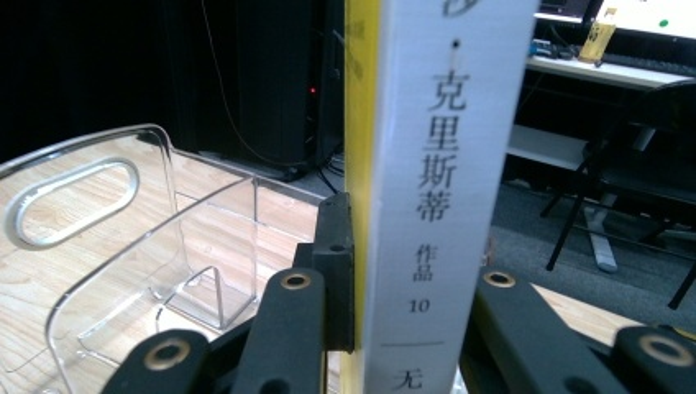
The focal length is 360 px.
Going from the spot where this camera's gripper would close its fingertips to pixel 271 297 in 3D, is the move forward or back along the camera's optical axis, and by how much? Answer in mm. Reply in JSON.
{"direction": "back", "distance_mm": 45}

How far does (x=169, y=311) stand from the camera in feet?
0.95

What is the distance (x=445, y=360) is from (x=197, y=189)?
1.423ft

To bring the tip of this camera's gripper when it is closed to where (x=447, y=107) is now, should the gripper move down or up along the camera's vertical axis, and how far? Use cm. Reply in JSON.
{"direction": "up", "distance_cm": 1.9}

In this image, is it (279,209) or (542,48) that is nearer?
(279,209)

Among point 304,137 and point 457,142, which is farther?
point 304,137

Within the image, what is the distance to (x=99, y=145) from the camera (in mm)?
220

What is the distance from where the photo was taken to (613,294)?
1.33 m

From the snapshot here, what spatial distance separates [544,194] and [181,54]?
1.88 meters

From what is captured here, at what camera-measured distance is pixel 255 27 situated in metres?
1.36

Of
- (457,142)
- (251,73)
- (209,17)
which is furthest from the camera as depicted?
(251,73)

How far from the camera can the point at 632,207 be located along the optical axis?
5.581 feet

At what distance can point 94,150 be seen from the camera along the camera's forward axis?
0.716ft

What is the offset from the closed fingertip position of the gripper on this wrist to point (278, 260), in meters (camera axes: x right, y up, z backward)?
(-0.077, -0.054, -0.242)

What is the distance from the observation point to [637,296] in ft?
4.39

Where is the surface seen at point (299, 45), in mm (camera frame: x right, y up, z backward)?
(-186, 607, -1410)

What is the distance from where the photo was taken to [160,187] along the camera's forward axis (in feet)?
0.88

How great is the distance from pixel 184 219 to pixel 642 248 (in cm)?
202.6

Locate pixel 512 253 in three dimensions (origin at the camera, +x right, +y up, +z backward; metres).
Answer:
(0.691, -0.231, -1.475)

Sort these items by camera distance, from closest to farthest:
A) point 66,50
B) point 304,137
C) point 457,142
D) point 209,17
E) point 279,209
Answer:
point 457,142, point 279,209, point 66,50, point 209,17, point 304,137

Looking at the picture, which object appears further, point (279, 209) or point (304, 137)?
point (304, 137)

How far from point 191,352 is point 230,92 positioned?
5.144 feet

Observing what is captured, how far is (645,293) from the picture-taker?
1361 mm

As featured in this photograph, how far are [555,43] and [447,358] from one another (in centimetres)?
176.4

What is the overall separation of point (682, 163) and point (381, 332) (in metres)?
1.91

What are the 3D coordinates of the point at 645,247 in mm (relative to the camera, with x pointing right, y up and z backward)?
(1313, -215, -1549)

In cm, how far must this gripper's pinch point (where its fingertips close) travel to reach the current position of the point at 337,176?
172.4
